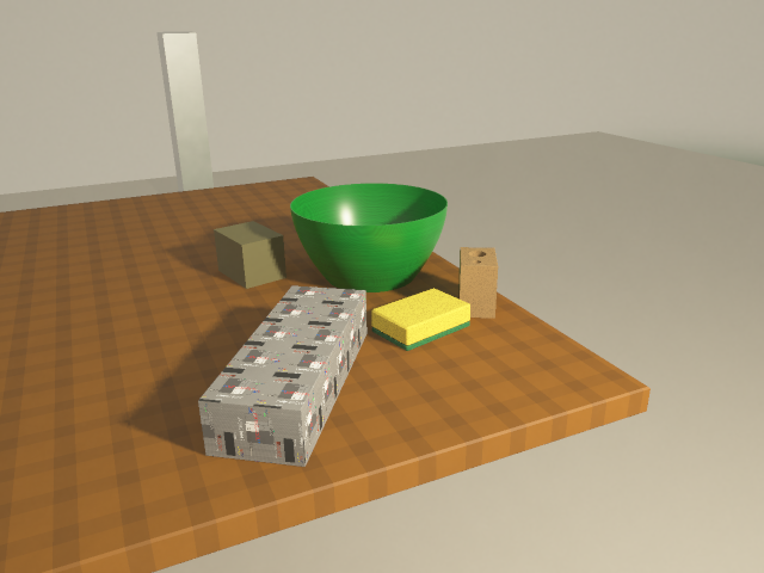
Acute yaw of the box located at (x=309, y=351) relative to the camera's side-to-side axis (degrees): 79 deg
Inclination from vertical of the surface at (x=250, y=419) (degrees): 0 deg
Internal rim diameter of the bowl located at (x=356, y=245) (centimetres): 20.9 centimetres
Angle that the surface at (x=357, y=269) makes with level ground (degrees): 64 deg
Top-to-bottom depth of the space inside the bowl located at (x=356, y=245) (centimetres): 10.2 centimetres
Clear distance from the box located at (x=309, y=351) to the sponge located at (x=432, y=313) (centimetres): 0.8 centimetres
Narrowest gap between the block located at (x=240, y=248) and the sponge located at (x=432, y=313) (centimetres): 20.8 centimetres
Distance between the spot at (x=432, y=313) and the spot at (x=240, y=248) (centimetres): 28.7 centimetres
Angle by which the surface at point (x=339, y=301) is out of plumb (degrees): 90 deg
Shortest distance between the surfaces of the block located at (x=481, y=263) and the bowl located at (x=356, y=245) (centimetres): 3.8 centimetres
